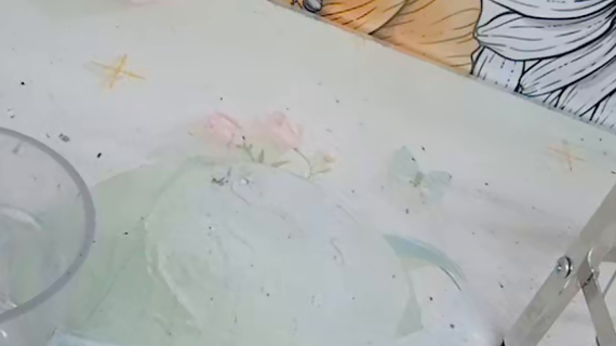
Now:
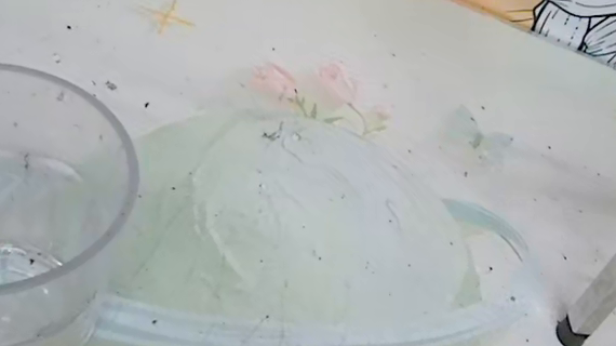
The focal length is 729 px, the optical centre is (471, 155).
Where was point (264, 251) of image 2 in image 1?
[213, 289]
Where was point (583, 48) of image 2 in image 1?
[518, 89]
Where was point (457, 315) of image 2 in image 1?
[399, 343]
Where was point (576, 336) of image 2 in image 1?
out of view
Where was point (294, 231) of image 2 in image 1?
[242, 270]
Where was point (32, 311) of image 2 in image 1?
out of view
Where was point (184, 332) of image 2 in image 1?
out of view
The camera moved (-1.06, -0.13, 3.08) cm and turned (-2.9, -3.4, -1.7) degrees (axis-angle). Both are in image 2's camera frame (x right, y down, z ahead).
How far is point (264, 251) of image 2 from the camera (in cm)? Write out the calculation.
Match in image 1: (213, 289)
Lens distortion: small, but non-square pixels can throw off triangulation
Depth by eye ≈ 34.6 cm
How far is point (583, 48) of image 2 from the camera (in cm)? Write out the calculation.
Match in image 1: (518, 89)
Lens distortion: small, but non-square pixels can throw off triangulation
Depth by eye ≈ 60.9 cm
